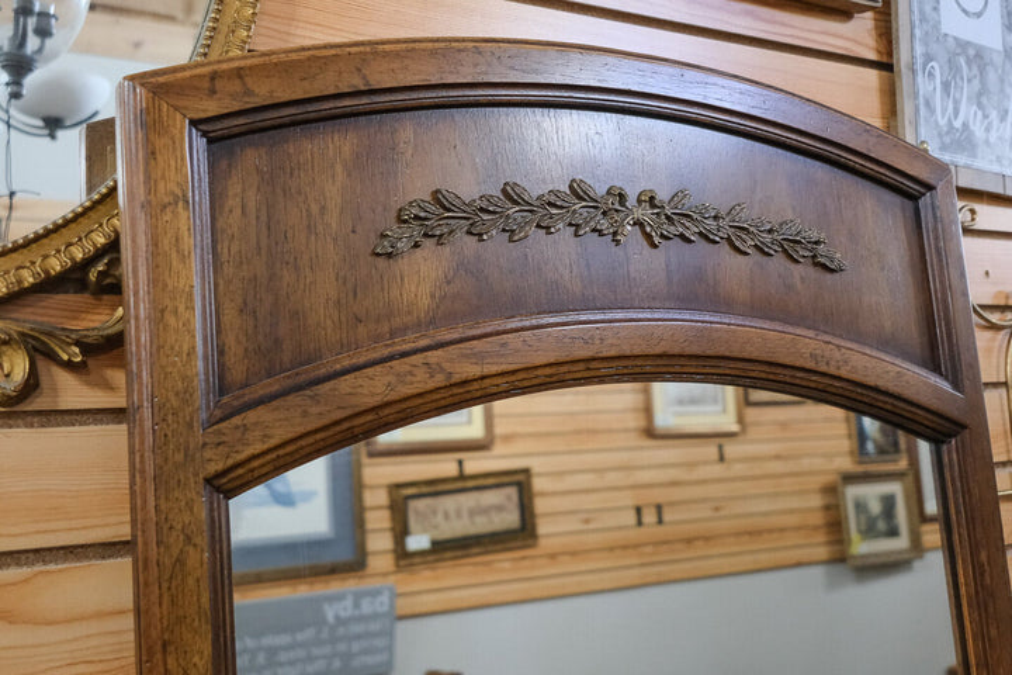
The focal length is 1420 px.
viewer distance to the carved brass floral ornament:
1.063 m
